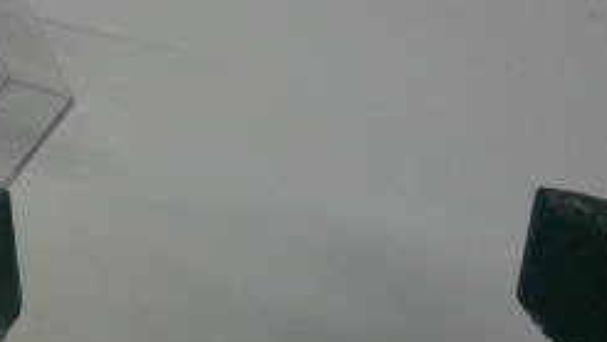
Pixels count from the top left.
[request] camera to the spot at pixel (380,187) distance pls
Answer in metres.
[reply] 0.209 m
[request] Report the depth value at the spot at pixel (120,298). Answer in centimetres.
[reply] 18.3 cm
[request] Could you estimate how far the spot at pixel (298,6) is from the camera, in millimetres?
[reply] 274 mm
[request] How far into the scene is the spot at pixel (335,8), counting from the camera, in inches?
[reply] 10.7 in
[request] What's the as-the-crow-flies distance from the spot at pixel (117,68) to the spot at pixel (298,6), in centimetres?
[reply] 9.6 cm
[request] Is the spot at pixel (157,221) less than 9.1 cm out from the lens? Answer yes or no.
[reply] no
